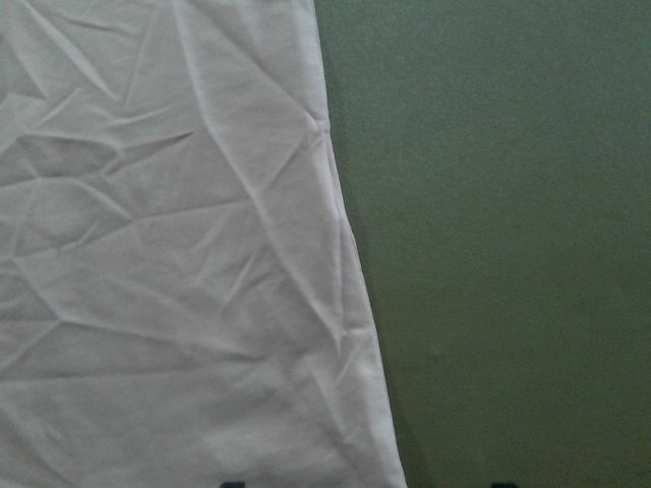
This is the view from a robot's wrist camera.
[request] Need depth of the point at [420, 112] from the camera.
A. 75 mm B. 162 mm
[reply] B.
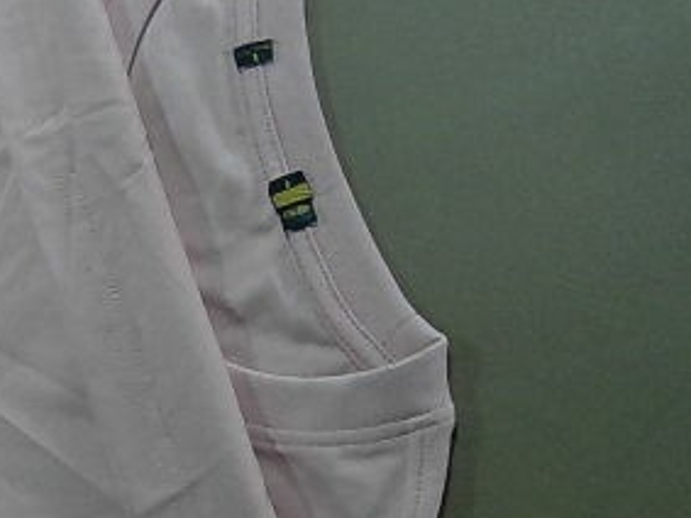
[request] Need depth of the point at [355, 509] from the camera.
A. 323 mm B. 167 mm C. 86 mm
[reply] A.
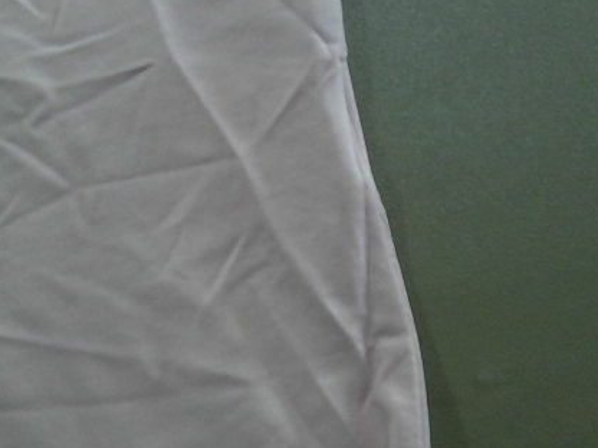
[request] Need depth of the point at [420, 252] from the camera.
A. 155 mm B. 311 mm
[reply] A.
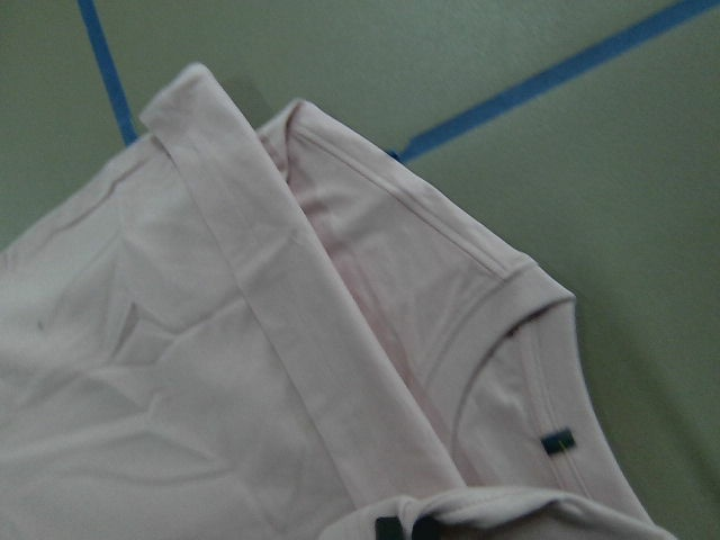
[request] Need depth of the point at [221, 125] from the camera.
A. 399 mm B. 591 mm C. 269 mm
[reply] C.
